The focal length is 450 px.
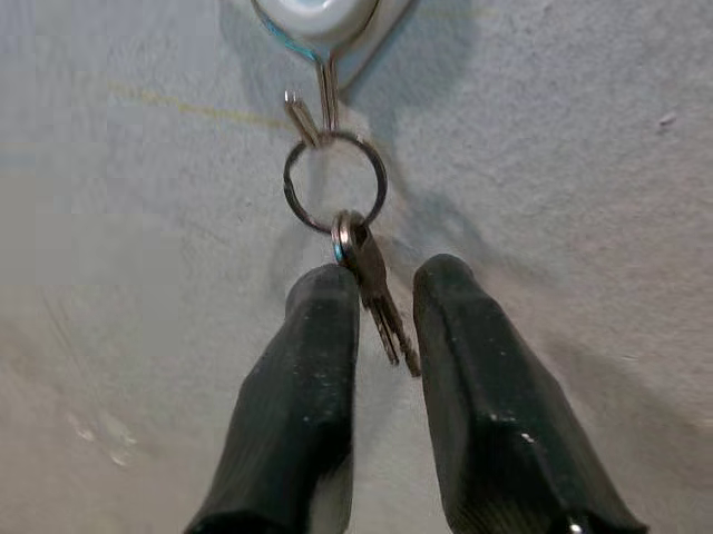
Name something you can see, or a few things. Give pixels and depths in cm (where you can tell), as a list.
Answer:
- small key (374, 292): 13.0 cm
- key ring (333, 185)

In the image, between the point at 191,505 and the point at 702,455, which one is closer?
the point at 702,455

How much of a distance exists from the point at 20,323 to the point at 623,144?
0.962 ft

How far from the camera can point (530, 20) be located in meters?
0.094

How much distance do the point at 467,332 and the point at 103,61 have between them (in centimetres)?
14.1

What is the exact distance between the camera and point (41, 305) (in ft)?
0.756

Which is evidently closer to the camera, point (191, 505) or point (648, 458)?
point (648, 458)

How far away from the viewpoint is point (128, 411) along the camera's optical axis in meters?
0.246

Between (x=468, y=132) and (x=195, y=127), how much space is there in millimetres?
84

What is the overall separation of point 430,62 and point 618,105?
4.1 centimetres

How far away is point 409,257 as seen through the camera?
0.420 feet

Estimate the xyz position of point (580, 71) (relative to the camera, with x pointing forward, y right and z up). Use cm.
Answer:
(9.4, 4.8, 3.9)

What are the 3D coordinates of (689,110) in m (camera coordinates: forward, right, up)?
(0.089, 0.067, 0.029)

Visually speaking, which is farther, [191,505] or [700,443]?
[191,505]

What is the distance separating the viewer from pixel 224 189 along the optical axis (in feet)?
0.485

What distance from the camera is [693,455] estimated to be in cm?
12.3

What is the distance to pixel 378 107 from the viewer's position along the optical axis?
0.113 metres

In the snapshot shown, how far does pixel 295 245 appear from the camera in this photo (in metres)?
0.145
